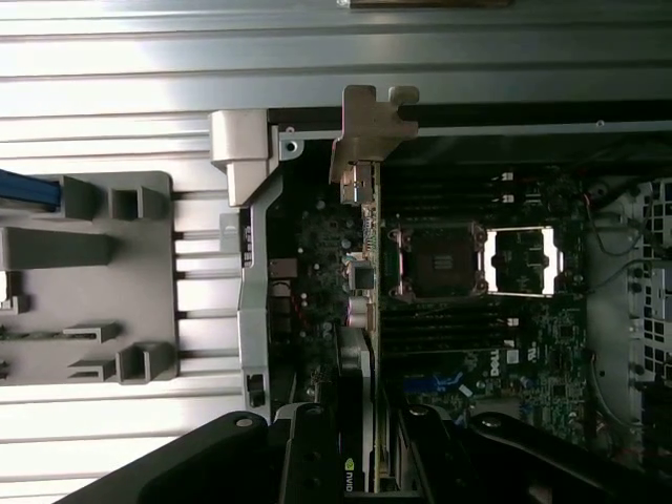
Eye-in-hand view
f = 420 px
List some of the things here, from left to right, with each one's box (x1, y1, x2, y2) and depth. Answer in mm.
- blue plastic part: [0, 170, 61, 209]; 320 mm
- gray plastic tray: [0, 172, 177, 385]; 407 mm
- open computer chassis: [212, 86, 672, 491]; 395 mm
- green computer motherboard: [269, 166, 594, 444]; 395 mm
- CPU socket: [387, 223, 488, 302]; 395 mm
- blue plastic part: [403, 372, 463, 394]; 396 mm
- CPU socket: [484, 227, 564, 297]; 399 mm

